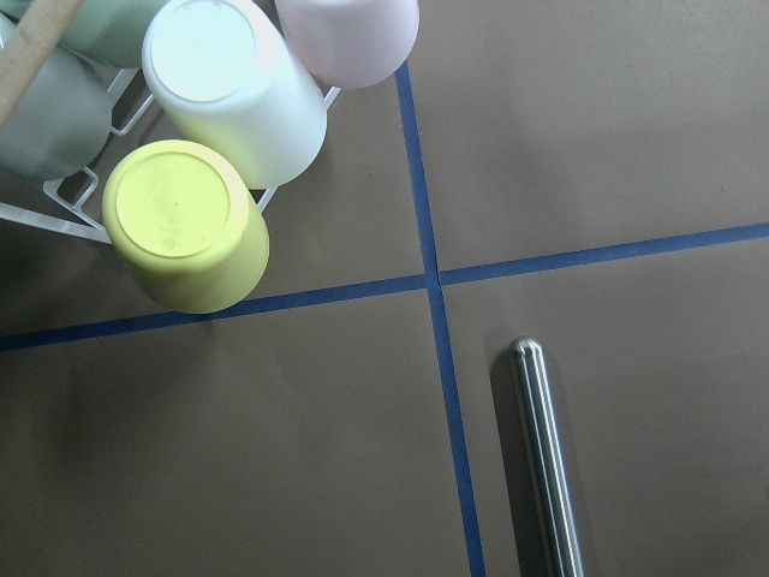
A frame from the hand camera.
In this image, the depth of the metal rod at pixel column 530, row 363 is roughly 35.9 cm.
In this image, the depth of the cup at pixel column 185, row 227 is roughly 22.5 cm.
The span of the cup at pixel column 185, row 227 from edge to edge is 5.7 cm.
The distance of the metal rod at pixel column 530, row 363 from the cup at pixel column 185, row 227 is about 23.1 cm.
